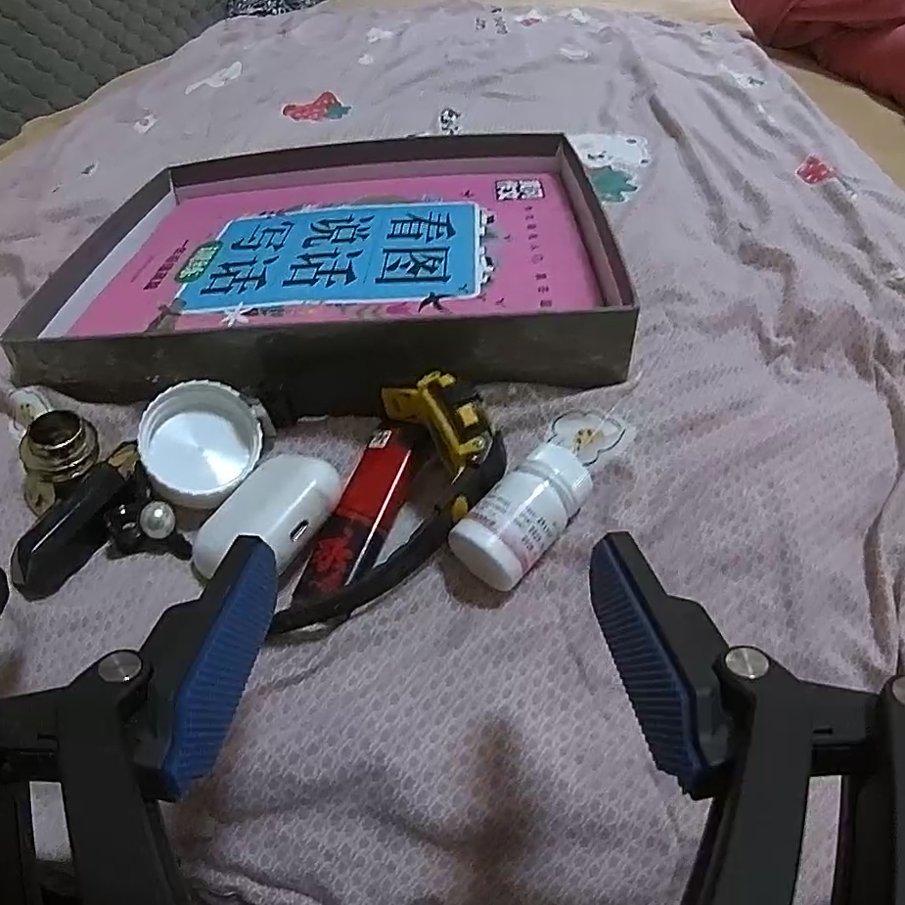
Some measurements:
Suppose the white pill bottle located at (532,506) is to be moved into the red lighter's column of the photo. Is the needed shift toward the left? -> Yes
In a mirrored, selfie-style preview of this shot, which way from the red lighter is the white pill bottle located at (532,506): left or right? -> Left
